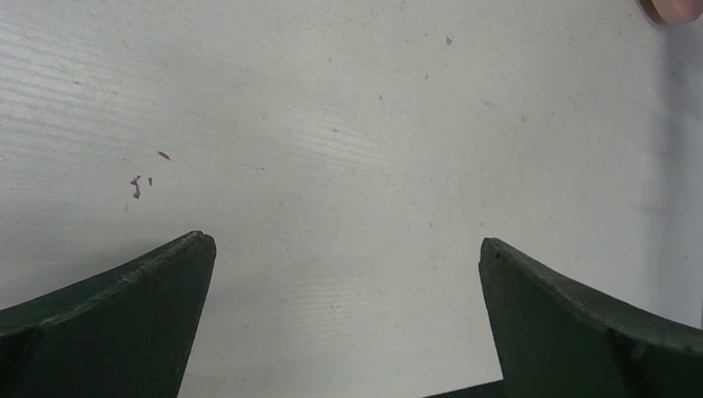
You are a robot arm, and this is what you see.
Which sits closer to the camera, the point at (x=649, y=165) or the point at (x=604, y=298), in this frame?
The point at (x=604, y=298)
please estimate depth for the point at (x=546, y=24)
34.9 centimeters
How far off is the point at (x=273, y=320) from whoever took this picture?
21.7 centimeters
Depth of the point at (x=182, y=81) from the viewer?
18.6 centimeters
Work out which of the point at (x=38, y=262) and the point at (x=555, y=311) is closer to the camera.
The point at (x=555, y=311)
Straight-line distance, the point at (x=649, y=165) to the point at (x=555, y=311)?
49.2 centimeters
